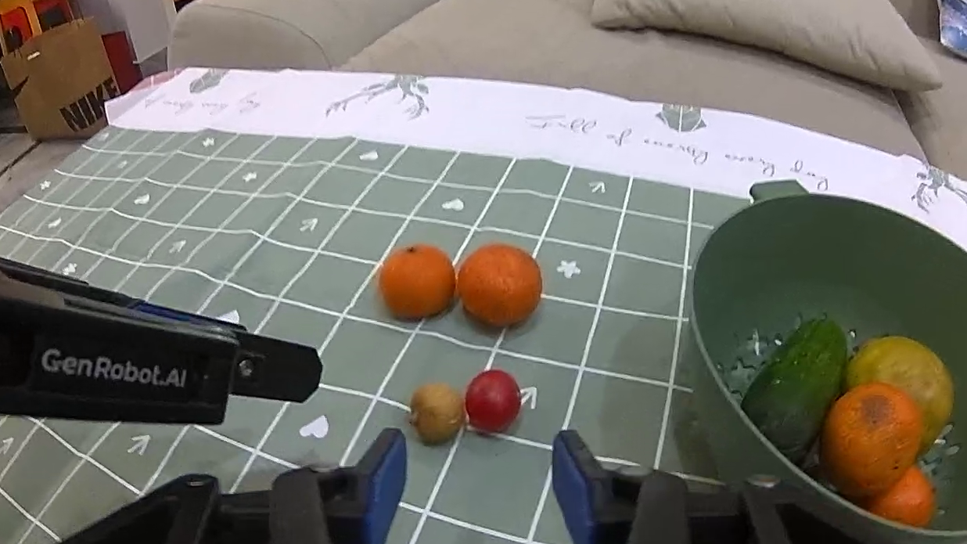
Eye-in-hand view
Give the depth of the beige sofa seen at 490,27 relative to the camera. 0.692 m
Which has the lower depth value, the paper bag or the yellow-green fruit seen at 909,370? The yellow-green fruit
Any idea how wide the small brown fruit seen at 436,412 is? 0.027 m
